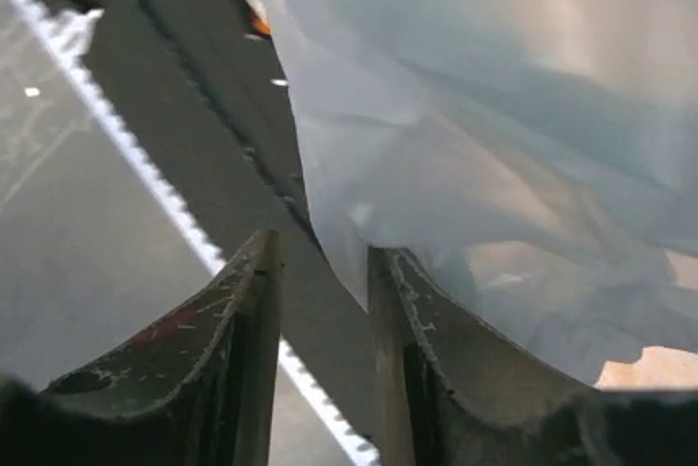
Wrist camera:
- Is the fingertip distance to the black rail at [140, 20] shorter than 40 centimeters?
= yes
